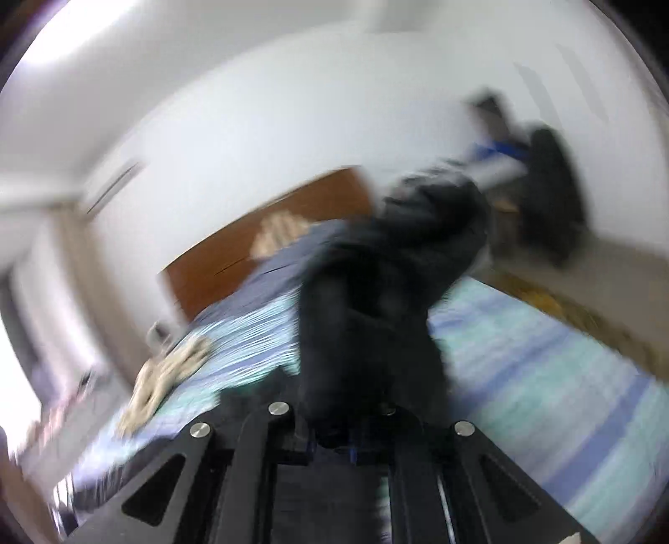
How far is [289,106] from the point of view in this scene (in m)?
1.692

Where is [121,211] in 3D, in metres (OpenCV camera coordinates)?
(-2.026, -0.758, 1.833)

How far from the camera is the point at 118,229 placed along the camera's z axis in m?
1.879

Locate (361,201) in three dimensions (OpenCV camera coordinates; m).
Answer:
(0.240, -0.652, 1.820)

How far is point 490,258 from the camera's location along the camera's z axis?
5.634ft

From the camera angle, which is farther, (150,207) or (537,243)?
(150,207)

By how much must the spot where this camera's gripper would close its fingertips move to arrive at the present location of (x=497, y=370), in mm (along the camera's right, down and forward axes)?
(276, 95, 216)

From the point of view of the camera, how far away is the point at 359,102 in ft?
5.590

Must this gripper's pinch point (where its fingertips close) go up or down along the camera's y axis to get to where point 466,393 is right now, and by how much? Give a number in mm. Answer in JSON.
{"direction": "down", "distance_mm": 123}

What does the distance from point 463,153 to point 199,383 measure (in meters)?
2.516

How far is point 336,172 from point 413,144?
0.723 meters

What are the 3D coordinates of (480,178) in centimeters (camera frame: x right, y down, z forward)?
(105.2, -77.4, 146.0)

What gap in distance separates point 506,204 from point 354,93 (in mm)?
1489

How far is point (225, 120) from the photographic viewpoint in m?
1.691

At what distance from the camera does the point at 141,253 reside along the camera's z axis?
196.6 cm

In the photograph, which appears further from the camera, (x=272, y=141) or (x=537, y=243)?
(x=272, y=141)

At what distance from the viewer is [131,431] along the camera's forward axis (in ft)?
1.906

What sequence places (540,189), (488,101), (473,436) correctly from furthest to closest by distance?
(488,101) > (540,189) > (473,436)

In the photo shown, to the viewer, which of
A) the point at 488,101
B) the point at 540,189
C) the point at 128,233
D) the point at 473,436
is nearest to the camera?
the point at 473,436

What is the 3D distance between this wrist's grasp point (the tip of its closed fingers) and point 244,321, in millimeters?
1304

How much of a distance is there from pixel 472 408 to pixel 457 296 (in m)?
0.387

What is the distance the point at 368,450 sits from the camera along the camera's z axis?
64mm

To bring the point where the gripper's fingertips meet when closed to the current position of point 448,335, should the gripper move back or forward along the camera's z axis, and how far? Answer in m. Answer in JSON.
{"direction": "forward", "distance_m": 0.362}

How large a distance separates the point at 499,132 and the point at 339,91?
5.041 feet

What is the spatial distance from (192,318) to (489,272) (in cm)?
238.7

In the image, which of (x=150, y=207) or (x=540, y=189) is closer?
(x=540, y=189)

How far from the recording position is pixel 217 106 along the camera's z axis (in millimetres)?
1646
